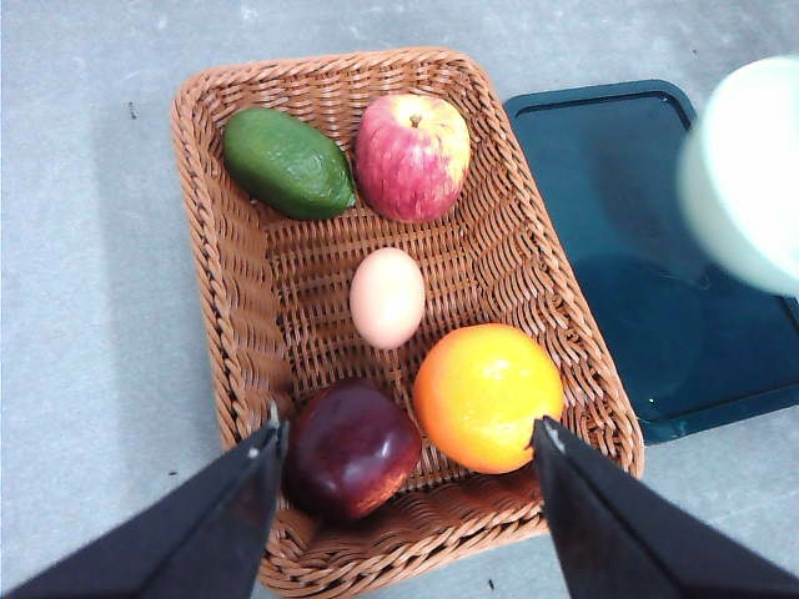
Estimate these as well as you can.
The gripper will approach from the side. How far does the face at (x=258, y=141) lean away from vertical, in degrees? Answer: 69
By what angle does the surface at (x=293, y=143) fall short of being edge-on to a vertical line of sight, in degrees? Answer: 76
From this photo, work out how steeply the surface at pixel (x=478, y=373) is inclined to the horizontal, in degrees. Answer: 14
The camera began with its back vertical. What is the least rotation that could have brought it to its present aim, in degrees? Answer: 66
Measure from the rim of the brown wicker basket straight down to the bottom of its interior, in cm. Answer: 5.7
